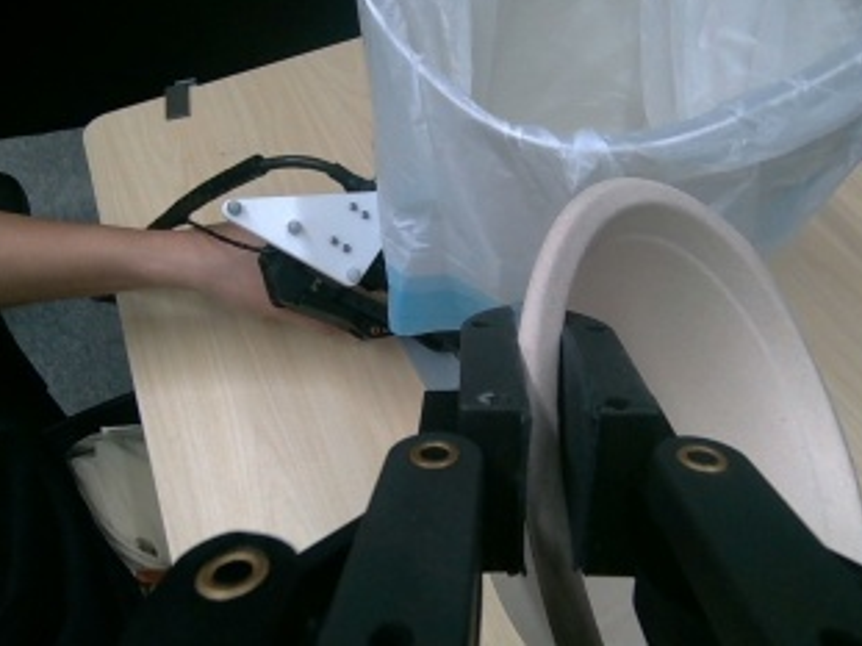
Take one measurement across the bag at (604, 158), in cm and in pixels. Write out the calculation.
Real span ≈ 19.8 cm
Edge pixels: (378, 158), (860, 158)
Span in the image = 860 - 378 = 482 px
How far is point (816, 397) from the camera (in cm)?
18.4
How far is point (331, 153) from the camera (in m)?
0.521
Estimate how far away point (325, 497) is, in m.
0.371
